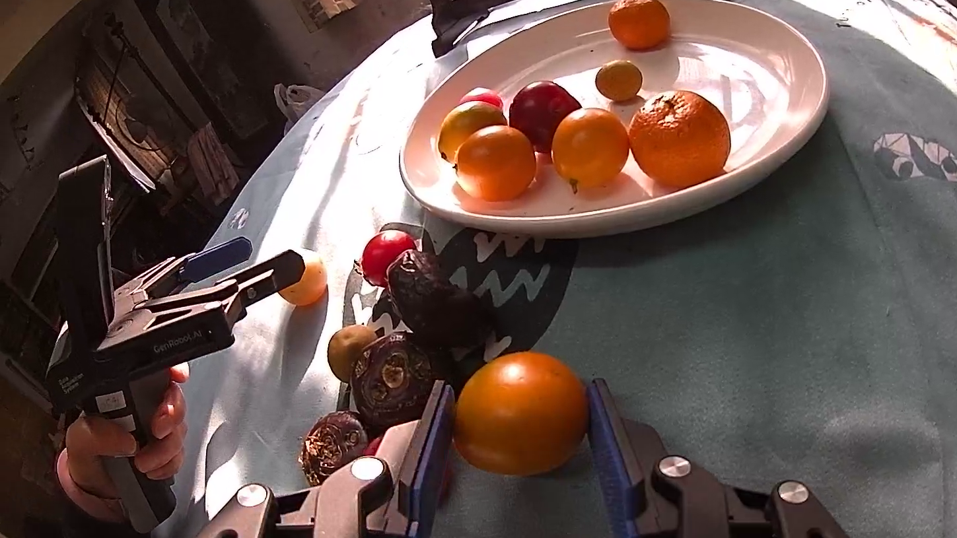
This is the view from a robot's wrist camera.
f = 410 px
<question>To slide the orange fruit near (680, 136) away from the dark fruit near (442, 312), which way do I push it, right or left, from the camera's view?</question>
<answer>right</answer>
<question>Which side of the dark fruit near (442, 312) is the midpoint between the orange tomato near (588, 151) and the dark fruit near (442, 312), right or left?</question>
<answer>right</answer>
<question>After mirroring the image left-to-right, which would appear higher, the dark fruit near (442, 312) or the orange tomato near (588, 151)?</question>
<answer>the orange tomato</answer>
